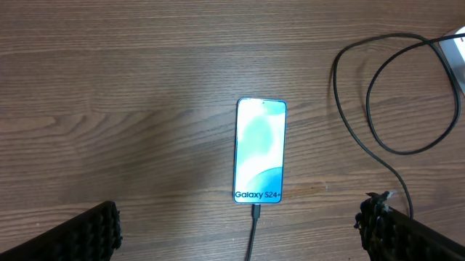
Tell me how far the end effector's fingertips are from the phone seen at (262, 113).
27 centimeters
